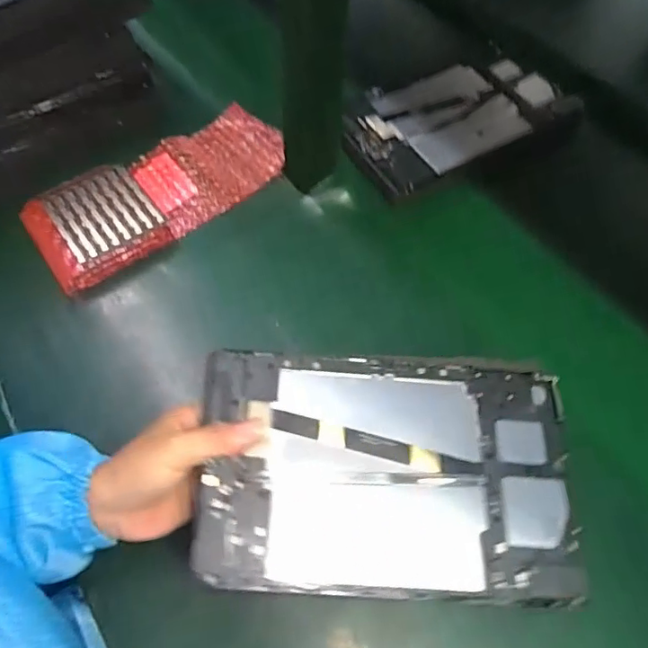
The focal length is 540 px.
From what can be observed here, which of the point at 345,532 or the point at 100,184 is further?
the point at 100,184

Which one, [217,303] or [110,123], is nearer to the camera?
[217,303]

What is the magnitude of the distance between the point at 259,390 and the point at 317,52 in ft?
1.53

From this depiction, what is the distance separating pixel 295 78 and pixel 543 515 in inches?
22.39

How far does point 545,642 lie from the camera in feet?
1.25

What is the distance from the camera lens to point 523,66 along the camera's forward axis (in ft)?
2.15

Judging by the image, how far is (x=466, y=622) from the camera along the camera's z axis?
0.38 meters

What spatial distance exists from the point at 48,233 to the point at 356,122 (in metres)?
0.34

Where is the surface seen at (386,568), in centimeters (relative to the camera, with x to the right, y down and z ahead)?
(3.6, 14.6, 32.6)

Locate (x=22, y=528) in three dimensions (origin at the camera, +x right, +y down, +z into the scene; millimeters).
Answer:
(-182, 124, 309)

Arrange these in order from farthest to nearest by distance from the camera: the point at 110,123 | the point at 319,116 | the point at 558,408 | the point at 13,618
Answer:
the point at 319,116, the point at 110,123, the point at 558,408, the point at 13,618

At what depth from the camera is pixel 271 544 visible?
0.32m

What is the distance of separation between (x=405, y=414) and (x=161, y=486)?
0.544ft

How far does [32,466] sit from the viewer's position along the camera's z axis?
32.7 cm

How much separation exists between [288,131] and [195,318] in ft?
1.21

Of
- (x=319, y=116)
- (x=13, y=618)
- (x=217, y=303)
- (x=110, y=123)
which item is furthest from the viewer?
(x=319, y=116)

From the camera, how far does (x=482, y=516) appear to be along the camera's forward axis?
353 mm

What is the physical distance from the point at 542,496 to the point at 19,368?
426 mm

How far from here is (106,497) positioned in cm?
32.3

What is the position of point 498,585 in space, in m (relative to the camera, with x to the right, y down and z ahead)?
(0.103, 0.156, 0.331)

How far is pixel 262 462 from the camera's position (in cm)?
34.1

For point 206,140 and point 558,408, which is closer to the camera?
point 558,408

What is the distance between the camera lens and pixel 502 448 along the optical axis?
371 mm
